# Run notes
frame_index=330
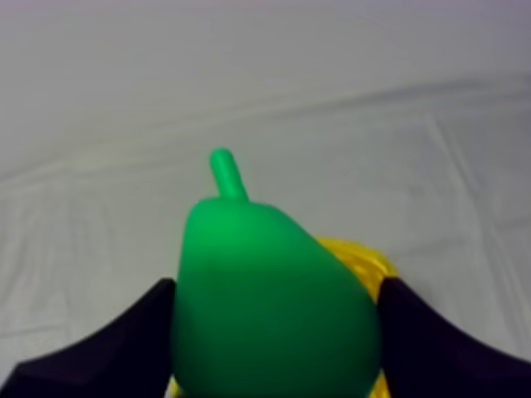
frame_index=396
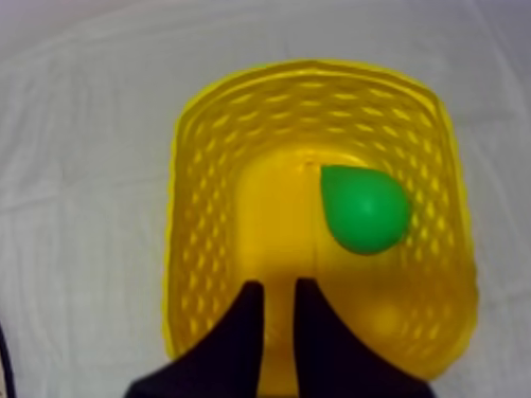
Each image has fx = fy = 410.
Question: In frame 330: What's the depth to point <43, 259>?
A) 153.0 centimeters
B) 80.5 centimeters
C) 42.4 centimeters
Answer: C

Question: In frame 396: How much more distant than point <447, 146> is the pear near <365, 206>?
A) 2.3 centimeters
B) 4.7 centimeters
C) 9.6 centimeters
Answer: B

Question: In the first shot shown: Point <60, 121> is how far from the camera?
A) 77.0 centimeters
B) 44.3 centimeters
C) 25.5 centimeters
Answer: B

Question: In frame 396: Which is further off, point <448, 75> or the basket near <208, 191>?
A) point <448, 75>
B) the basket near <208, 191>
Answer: A

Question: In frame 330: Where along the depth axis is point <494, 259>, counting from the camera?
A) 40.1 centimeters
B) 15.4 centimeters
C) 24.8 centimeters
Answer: A

